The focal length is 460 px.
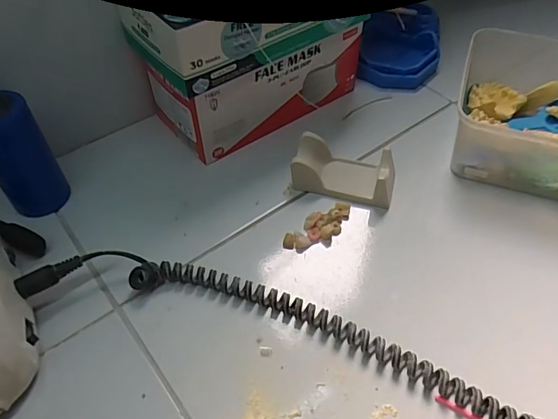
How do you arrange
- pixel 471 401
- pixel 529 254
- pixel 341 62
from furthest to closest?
pixel 341 62 → pixel 529 254 → pixel 471 401

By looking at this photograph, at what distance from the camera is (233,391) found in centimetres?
31.1

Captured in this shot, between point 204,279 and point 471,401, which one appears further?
point 204,279

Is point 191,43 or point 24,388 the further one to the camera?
point 191,43

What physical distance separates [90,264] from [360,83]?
0.34 m

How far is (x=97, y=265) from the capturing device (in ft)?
1.24

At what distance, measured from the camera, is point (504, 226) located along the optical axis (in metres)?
0.40

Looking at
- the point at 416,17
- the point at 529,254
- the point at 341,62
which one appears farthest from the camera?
the point at 416,17

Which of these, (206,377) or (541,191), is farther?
(541,191)

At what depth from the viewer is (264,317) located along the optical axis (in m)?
0.34

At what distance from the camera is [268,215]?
1.350 feet

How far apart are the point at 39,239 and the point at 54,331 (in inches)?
3.33

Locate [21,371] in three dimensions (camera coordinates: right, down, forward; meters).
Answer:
(-0.166, 0.104, 0.297)

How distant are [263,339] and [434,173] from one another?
0.746ft

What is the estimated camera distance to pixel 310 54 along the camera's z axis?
1.430 feet

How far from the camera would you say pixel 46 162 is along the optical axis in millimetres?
392

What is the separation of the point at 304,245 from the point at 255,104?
0.14 m

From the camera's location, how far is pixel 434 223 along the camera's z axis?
40.5cm

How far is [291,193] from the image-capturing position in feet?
1.39

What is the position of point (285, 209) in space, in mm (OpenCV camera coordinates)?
(6, 0, 416)

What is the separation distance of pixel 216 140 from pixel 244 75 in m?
0.07

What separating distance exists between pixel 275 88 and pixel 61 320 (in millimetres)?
268

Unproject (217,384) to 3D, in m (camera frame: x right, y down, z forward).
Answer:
(-0.042, 0.119, 0.315)
